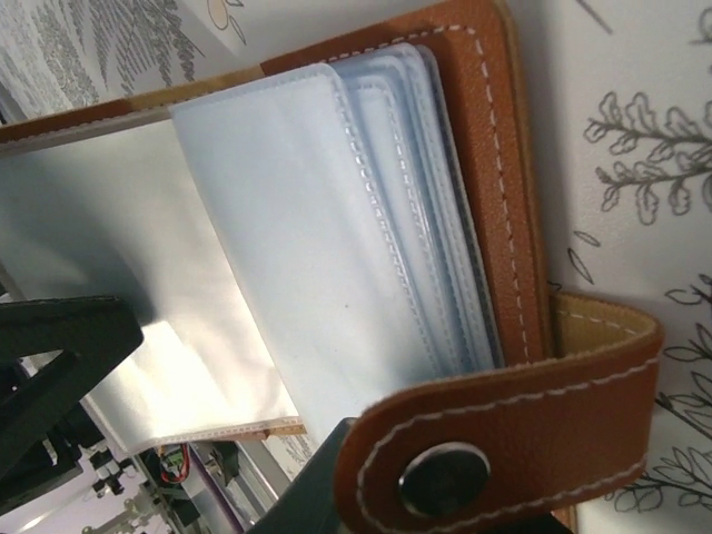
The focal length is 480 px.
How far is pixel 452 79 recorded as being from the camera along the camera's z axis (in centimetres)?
6.1

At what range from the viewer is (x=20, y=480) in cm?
28.4

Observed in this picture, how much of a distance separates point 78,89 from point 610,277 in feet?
0.828

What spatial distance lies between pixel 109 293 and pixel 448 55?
0.110m

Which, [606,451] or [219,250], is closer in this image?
[606,451]

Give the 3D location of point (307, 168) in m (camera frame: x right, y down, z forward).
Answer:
(-0.008, -0.017, 0.084)

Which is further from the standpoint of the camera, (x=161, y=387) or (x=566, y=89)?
(x=161, y=387)

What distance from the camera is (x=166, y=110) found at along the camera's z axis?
0.351ft

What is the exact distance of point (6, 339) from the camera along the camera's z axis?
11.3 cm

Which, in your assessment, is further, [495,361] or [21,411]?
[21,411]

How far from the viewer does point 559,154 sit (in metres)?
0.059

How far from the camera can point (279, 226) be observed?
0.098m

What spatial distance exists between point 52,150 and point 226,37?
1.83 inches

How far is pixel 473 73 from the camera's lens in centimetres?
5.9

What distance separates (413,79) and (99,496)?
3835mm

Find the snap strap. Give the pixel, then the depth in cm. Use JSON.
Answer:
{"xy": [532, 423], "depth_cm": 5.2}

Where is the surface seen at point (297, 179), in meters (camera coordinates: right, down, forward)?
(-0.010, -0.016, 0.087)

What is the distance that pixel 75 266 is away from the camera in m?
0.128
